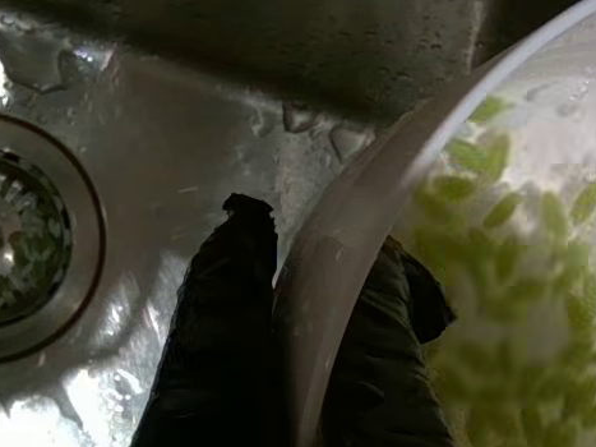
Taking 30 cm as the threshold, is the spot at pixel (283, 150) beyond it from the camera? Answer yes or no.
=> yes
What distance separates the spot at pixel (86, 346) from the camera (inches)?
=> 16.1 in or so.
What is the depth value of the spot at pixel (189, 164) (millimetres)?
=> 439 mm or so.
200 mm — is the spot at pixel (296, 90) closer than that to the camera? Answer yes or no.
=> no
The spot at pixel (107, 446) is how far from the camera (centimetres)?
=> Roughly 41.1 cm from the viewpoint.
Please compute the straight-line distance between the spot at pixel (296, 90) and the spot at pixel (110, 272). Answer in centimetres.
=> The distance is about 13.9 cm.
